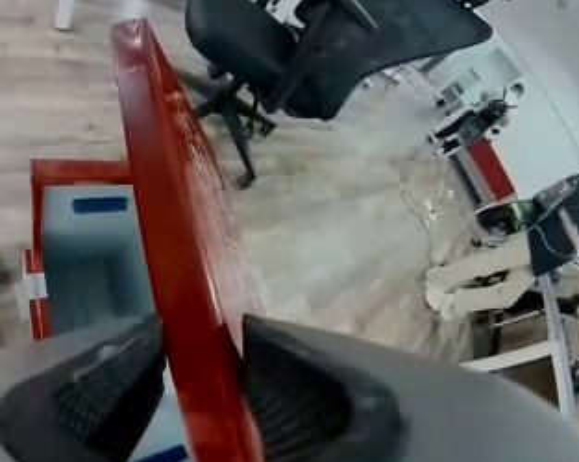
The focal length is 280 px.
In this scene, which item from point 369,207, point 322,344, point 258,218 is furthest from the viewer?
point 369,207

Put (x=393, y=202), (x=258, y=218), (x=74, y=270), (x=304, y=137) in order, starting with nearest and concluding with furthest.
(x=74, y=270)
(x=258, y=218)
(x=304, y=137)
(x=393, y=202)

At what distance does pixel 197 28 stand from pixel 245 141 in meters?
0.485

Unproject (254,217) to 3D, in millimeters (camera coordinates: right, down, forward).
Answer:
(-133, -51, 1083)

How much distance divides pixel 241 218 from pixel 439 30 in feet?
2.949

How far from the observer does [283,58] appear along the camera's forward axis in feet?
2.529

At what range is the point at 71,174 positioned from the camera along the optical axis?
0.197 meters

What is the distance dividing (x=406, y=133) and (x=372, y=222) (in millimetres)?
2163

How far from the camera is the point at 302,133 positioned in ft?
5.241

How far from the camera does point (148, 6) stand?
111.9 centimetres

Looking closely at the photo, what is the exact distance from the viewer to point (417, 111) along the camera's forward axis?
4.819 m

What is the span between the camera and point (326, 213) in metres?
1.440

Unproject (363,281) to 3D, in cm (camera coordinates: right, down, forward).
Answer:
(36.7, 25.1, 144.4)

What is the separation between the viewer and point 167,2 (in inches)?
48.98

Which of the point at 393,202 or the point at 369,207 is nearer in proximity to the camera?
the point at 369,207

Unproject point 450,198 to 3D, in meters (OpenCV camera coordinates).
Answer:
(2.068, -0.351, 3.562)

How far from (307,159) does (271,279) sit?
76.6cm

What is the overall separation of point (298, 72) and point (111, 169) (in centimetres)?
56.7

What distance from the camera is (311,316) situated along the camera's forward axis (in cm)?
111.3

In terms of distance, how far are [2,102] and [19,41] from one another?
0.334m

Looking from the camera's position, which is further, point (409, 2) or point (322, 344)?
point (409, 2)

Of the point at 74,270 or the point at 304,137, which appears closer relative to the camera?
the point at 74,270

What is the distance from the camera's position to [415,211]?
2.385 meters
